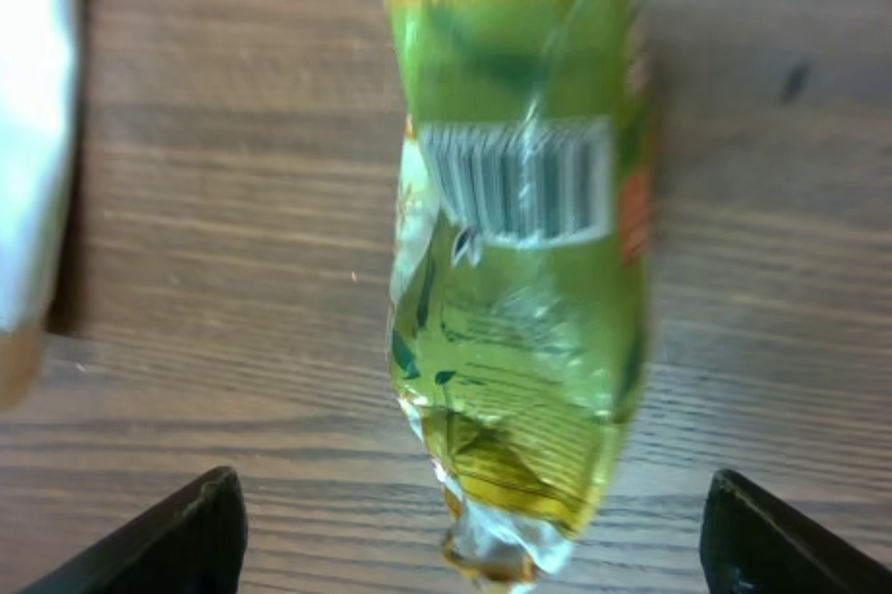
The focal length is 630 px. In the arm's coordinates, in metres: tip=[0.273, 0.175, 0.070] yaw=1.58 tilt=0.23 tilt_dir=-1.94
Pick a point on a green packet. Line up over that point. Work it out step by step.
Green packet: pixel (517, 345)
Going straight down, the gripper lands at: (503, 400)
Error right in the picture ≈ 0.003 m
Error up in the picture ≈ 0.012 m
Picture right, in the arm's axes = (cos(yaw), sin(yaw)) = (cos(1.58), sin(1.58)) = (-0.009, 1.000)
Picture up, in the arm's axes = (-sin(yaw), cos(yaw)) = (-1.000, -0.009)
Move = error right · picture right + error up · picture up = 0.003 · (-0.009, 1.000) + 0.012 · (-1.000, -0.009) = (-0.012, 0.003) m
Target = tip + move = (0.273, 0.175) + (-0.012, 0.003) = (0.261, 0.178) m
Distance to move = √((-0.012)² + 0.003²) = 0.012 m
Already lined up (within 0.02 m)? 0.012 < 0.02, so yes
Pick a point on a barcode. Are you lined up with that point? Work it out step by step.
Barcode: pixel (525, 173)
Going straight down, the gripper lands at: (503, 400)
Error right in the picture ≈ 0.003 m
Error up in the picture ≈ 0.045 m
Picture right, in the arm's axes = (cos(yaw), sin(yaw)) = (cos(1.58), sin(1.58)) = (-0.009, 1.000)
Picture up, in the arm's axes = (-sin(yaw), cos(yaw)) = (-1.000, -0.009)
Move = error right · picture right + error up · picture up = 0.003 · (-0.009, 1.000) + 0.045 · (-1.000, -0.009) = (-0.045, 0.003) m
Target = tip + move = (0.273, 0.175) + (-0.045, 0.003) = (0.228, 0.178) m
Distance to move = √((-0.045)² + 0.003²) = 0.045 m
Lined up (within 0.02 m)? 0.045 ≥ 0.02, so no
